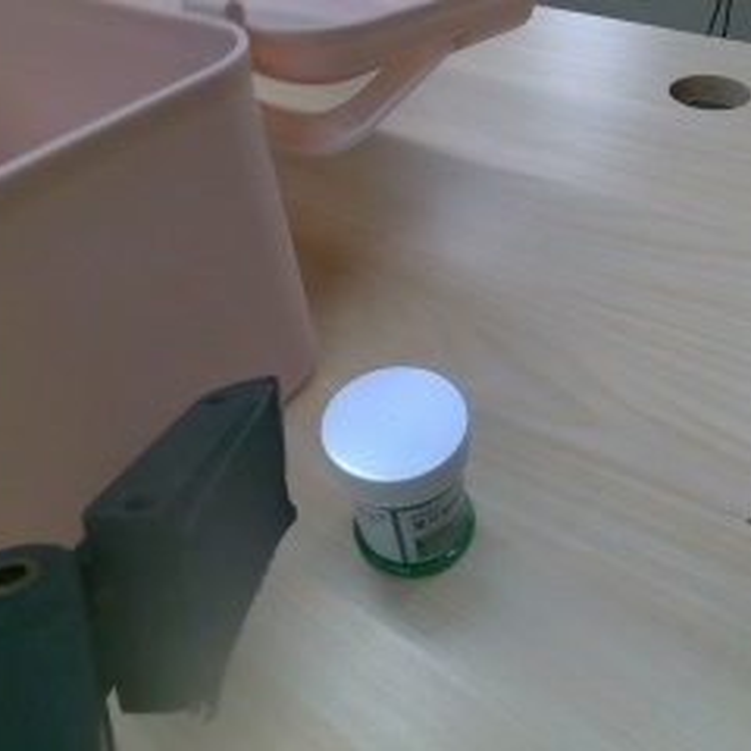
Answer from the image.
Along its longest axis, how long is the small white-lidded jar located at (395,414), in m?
~0.063 m
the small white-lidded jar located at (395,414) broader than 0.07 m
No
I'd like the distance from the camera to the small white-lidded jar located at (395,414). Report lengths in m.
~0.186 m
